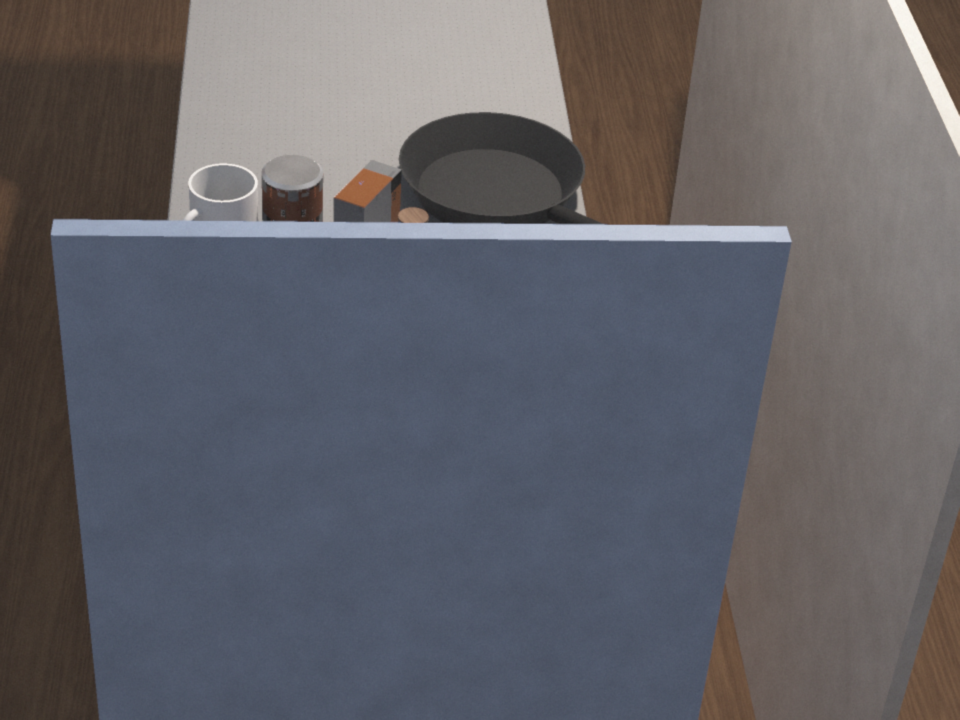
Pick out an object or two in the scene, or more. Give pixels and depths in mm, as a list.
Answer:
- pan [493, 170]: 2552 mm

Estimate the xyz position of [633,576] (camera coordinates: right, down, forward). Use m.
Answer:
(0.133, 0.188, 1.686)

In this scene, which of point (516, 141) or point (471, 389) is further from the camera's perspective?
point (516, 141)

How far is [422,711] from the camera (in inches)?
70.12

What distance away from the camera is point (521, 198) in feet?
8.22

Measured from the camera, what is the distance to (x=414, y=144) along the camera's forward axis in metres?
2.53

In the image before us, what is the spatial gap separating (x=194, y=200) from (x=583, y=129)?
195.7 cm

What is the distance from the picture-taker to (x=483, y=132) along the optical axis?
2.59 metres

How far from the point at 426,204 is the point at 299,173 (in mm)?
191

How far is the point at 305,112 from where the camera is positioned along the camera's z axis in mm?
2643

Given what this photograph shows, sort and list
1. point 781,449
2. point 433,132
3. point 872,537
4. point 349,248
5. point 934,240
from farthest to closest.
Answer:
1. point 781,449
2. point 433,132
3. point 872,537
4. point 934,240
5. point 349,248

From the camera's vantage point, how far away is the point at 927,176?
2103 mm

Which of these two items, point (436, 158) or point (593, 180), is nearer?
point (436, 158)

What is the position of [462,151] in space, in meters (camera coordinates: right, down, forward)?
(-0.023, -0.277, 2.583)

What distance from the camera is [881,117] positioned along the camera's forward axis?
2.27 meters

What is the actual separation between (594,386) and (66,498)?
182.1 centimetres

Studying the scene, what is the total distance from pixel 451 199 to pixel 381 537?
93.0 cm

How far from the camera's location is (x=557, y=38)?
4.44 metres
